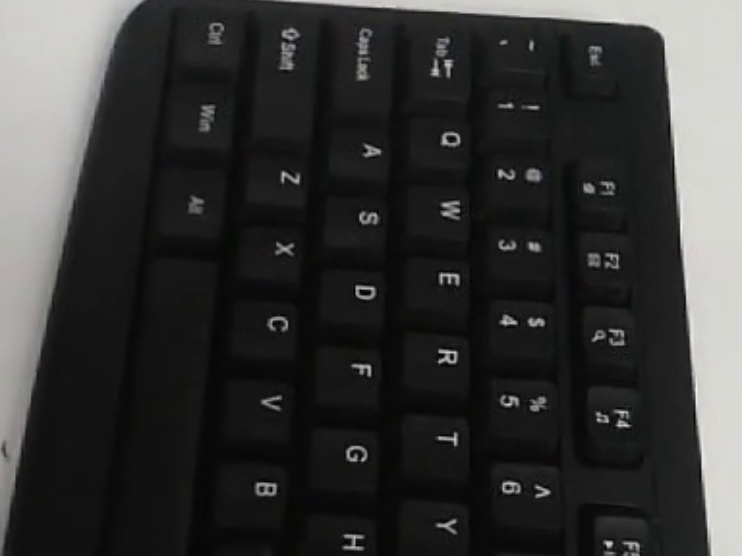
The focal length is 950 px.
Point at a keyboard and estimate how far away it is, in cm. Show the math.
Location: (370, 327)
Edge pixels: (38, 373), (698, 454)
Apparent size = sqrt((698 - 38)**2 + (454 - 373)**2) = 665 px
Physical size ~ 14.6 cm
Distance = focal length * physical size / apparent size = 950 * 14.6 / 665 = 20.9 cm
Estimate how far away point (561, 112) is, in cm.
23.7
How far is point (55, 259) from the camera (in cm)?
23.8
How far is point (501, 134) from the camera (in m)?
0.231
